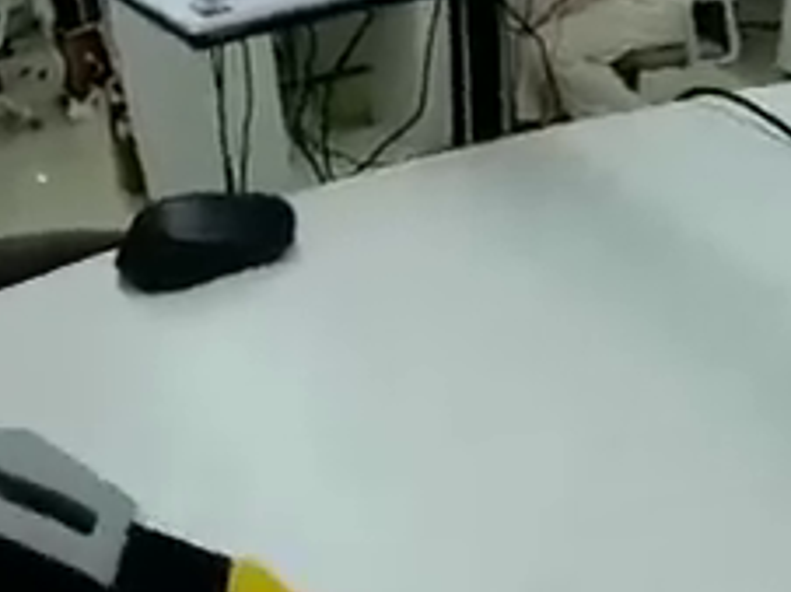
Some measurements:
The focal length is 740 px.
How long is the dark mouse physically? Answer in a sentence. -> The longest visible dimension of the dark mouse is 0.100m.
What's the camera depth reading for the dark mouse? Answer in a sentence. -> The camera's distance to the dark mouse comes out to 0.377m.
